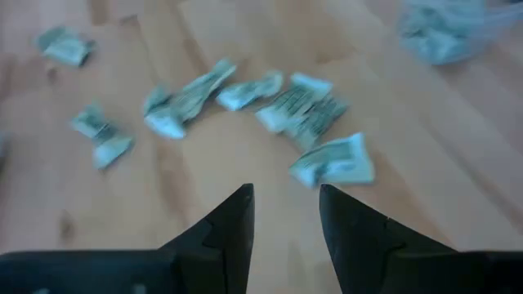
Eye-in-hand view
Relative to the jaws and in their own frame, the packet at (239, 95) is three centimetres to the left, three centimetres up and eleven centimetres forward.
